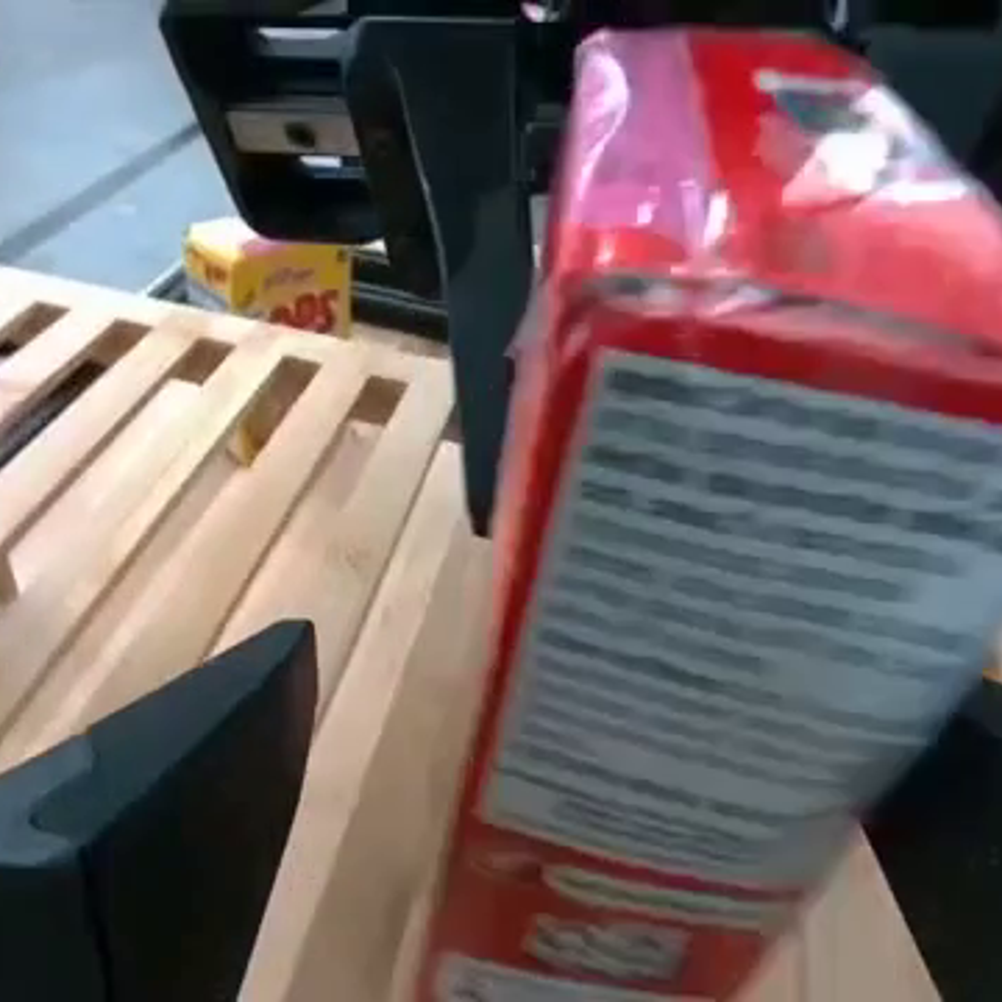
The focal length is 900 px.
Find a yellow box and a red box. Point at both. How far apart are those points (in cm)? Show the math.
Yellow box: pixel (265, 279), depth ~ 44.3 cm
Red box: pixel (830, 418), depth ~ 6.0 cm
Difference in the image plane ~ 17.4 cm
Depth difference = 44.3 - 6.0 = 38.3 cm
Straight-line distance = sqrt(difference in the image plane**2 + depth difference**2) = sqrt(17.4**2 + 38.3**2) = 42.1 cm
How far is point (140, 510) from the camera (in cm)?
21.2
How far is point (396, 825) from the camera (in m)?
0.161
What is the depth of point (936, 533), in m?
0.064
